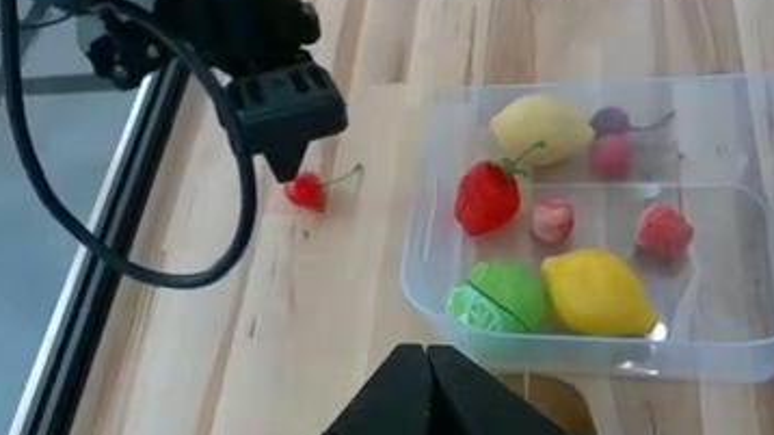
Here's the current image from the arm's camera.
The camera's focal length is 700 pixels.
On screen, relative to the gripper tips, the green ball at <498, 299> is higher.
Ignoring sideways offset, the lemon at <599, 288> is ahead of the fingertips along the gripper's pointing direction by 234 mm.
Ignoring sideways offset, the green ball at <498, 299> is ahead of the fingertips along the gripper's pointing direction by 243 mm.
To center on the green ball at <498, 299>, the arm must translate right.
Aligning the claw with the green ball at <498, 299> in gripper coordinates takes 55 mm right and 90 mm down.
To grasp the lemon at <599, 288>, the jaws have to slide right.
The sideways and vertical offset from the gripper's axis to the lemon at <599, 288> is 104 mm right and 80 mm down.
